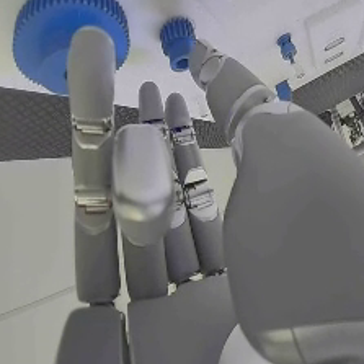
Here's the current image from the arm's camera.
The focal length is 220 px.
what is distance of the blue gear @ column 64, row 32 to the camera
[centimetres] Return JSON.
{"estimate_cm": 8.2}
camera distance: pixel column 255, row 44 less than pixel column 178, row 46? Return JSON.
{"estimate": false}
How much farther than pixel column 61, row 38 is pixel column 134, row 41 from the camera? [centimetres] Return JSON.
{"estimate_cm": 4.4}
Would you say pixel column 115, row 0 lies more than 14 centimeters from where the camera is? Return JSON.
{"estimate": false}
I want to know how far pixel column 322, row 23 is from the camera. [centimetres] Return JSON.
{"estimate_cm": 14.4}
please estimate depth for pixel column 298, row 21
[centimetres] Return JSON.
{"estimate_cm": 13.9}
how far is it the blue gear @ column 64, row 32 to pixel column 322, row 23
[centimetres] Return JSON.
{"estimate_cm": 19.2}
